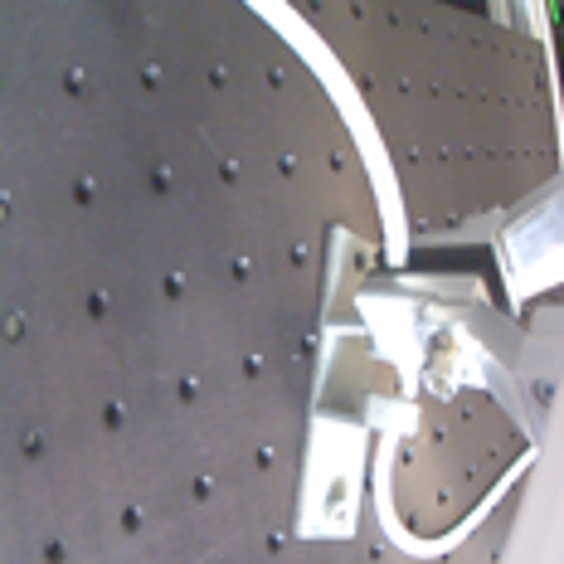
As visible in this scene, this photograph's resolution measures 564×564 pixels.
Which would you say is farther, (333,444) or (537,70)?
(537,70)

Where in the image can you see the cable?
(333, 89)

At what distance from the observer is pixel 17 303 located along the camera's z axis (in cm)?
12.5

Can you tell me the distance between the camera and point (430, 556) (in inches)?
8.97

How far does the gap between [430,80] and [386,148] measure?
4.8 centimetres

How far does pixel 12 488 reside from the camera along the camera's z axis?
12.2cm

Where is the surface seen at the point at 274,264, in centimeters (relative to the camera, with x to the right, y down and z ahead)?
(-0.3, -0.4, 17.7)

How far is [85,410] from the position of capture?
0.136 meters

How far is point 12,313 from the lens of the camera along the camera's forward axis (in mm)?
125

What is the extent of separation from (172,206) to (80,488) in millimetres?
69

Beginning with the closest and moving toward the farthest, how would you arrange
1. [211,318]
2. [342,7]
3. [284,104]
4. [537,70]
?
1. [211,318]
2. [284,104]
3. [342,7]
4. [537,70]

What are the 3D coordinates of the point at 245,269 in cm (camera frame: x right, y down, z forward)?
(-1.2, -0.3, 17.1)

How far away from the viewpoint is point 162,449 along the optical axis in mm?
150

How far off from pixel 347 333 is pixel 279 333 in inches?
0.95

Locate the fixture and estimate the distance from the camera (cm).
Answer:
(337, 381), 18.9 cm

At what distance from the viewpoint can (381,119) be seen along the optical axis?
0.704ft

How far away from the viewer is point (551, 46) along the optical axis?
0.370 metres

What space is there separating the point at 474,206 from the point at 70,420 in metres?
0.212
